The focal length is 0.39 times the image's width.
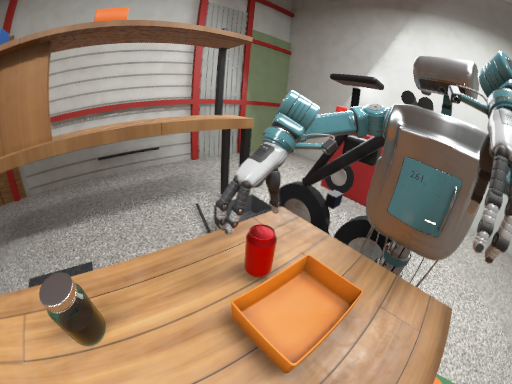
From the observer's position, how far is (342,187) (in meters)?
2.94

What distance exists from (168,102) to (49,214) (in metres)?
2.72

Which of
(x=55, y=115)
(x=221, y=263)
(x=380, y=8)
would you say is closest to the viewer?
(x=221, y=263)

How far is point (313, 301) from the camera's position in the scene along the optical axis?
38.3 cm

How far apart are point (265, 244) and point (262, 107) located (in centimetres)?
473.9

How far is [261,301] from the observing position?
38.0cm

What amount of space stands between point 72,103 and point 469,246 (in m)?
6.65

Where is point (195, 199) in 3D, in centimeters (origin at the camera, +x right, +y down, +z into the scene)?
(-77.6, 9.6, 250.2)

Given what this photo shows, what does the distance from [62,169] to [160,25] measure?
121.49 inches

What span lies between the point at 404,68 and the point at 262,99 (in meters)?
3.28

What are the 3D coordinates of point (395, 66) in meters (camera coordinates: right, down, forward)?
(2.637, -2.372, 2.635)

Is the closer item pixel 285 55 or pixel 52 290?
pixel 52 290

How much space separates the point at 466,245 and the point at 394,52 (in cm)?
358.5

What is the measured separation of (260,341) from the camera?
0.27 m

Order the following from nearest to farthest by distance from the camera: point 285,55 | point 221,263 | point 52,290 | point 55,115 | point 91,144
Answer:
point 52,290, point 221,263, point 91,144, point 55,115, point 285,55

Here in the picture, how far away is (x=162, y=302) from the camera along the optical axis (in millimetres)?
346

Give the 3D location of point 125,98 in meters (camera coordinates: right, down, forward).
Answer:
(-2.253, -1.614, 2.707)

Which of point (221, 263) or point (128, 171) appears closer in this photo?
point (221, 263)

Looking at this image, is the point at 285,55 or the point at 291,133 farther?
the point at 285,55

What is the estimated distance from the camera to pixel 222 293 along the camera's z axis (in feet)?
1.29

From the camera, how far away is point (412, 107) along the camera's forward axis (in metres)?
0.44

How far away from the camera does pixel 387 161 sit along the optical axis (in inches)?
21.38

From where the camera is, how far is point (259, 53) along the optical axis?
12.787 feet
